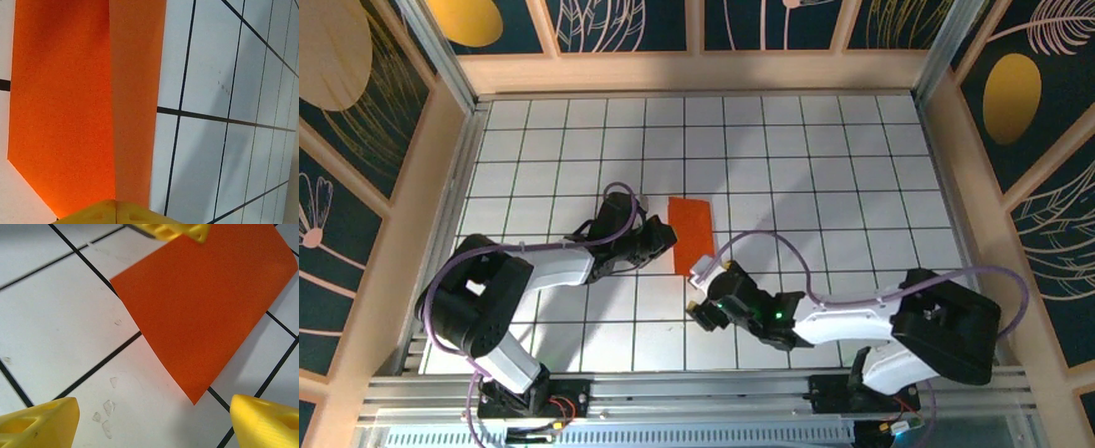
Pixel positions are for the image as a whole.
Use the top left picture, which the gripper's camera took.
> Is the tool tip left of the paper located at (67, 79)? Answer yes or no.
no
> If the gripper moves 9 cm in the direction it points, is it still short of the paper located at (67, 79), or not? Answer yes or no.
no
